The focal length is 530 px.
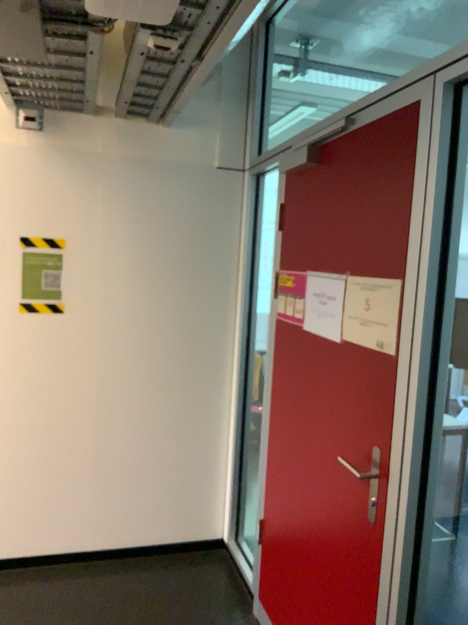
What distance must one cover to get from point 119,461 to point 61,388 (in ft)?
1.67

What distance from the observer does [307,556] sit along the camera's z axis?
6.35 feet

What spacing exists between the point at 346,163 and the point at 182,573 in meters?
2.22

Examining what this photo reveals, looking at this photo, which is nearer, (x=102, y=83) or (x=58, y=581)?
(x=102, y=83)

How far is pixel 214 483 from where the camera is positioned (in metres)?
2.98

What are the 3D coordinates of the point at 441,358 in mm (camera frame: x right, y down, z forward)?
(539, 138, 1360)

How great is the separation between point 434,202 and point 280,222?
3.29 ft

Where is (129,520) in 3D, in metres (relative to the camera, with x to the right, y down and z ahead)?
(-0.57, 1.16, 2.86)

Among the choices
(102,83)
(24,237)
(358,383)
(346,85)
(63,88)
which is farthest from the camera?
(346,85)

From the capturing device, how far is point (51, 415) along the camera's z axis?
2680 millimetres

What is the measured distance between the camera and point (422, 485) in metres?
1.41

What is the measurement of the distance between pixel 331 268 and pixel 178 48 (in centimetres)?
89

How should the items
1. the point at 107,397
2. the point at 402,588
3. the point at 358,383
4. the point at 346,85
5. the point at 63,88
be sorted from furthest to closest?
the point at 346,85, the point at 107,397, the point at 63,88, the point at 358,383, the point at 402,588

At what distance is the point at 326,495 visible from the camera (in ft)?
5.94

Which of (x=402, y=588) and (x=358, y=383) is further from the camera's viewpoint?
(x=358, y=383)

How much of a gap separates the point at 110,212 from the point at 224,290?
0.73 metres

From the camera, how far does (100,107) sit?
7.64ft

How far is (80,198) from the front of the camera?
8.62ft

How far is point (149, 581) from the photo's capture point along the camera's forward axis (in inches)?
105

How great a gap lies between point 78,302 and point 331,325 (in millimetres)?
1417

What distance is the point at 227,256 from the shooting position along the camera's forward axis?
2.88 metres

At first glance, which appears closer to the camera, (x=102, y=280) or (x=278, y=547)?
(x=278, y=547)

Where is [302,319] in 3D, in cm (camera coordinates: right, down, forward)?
(27, 6, 207)
